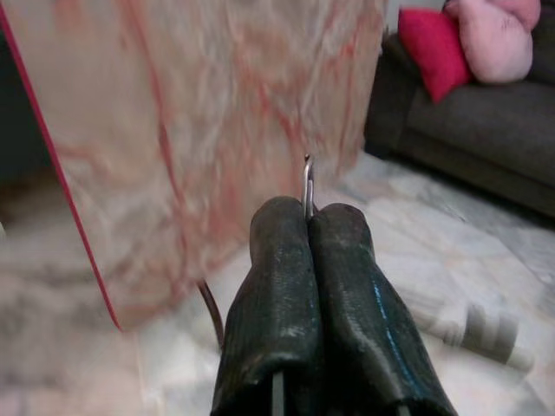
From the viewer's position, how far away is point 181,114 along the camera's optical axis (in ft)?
1.650

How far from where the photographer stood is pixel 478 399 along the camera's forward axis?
81.8 cm

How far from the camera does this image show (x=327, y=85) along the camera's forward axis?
0.804 m

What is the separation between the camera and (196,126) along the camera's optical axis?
0.534 metres

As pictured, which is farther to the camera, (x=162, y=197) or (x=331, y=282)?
(x=162, y=197)

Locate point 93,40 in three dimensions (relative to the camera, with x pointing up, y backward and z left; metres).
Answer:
(0.177, -0.374, 0.201)

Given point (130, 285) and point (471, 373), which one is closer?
point (130, 285)

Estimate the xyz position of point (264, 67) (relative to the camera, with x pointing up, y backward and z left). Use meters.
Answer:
(0.239, -0.603, 0.029)

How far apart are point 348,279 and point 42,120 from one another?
41.4cm

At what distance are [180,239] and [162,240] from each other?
3.9 centimetres

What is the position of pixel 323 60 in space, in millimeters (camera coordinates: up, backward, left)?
(311, -749, -91)

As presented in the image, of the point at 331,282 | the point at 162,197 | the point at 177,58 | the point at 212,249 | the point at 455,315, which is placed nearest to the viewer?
the point at 331,282

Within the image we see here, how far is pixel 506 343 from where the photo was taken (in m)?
0.942

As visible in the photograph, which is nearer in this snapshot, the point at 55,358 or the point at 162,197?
the point at 162,197

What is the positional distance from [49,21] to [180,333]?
0.721 m

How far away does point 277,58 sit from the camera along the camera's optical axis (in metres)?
0.625

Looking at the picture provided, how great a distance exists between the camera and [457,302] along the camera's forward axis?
1.043 metres

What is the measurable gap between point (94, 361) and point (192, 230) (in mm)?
457

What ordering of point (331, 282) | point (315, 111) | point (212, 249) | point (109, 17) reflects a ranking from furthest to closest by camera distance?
point (315, 111)
point (212, 249)
point (109, 17)
point (331, 282)

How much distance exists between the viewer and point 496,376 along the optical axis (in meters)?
0.866

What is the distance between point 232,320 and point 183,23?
1.567ft

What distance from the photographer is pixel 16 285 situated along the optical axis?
36.85 inches

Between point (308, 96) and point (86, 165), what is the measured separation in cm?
48.3
